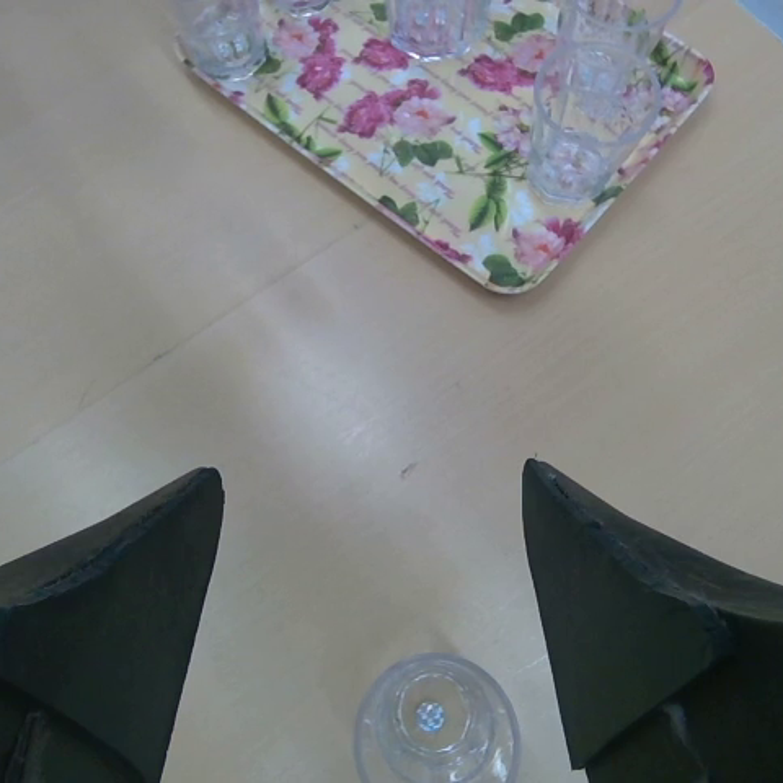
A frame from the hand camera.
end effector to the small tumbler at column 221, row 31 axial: 14.7 in.
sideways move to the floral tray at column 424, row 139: Right: 1.0 in.
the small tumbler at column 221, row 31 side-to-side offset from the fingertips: Left: 4.2 in.
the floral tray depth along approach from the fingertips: 11.8 in.
